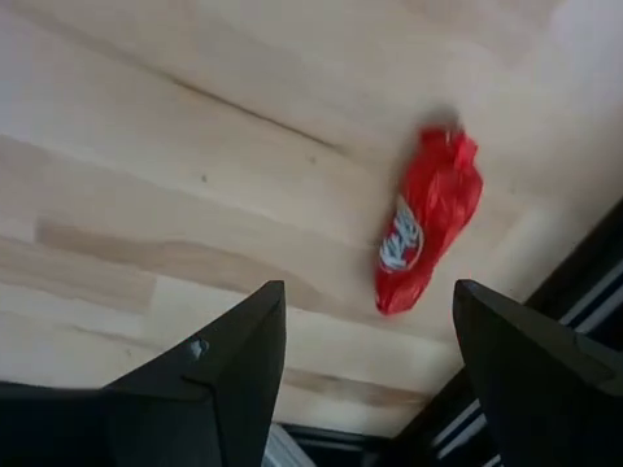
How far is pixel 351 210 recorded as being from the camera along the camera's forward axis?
0.175 meters

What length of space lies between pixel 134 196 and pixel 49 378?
0.136m

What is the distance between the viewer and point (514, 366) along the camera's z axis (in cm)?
7.7

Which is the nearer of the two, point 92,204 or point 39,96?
point 39,96

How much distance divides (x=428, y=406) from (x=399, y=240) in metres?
0.153

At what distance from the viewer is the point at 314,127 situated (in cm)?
15.2

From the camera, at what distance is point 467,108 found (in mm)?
148

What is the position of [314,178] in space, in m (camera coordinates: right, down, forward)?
(0.002, -0.022, 0.165)

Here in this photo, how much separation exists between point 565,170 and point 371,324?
116 millimetres

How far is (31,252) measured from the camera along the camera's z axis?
0.606ft

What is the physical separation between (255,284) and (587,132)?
15.3 centimetres

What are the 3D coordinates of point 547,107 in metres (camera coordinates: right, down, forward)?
(0.086, -0.046, 0.147)

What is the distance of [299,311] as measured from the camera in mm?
212

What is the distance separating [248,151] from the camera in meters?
0.158

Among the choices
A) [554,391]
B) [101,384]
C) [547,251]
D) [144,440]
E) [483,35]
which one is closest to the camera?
[144,440]

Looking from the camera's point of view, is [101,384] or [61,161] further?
[101,384]

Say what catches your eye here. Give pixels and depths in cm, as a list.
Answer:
- red candy [422, 240]: 16.1 cm

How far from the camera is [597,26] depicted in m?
0.131
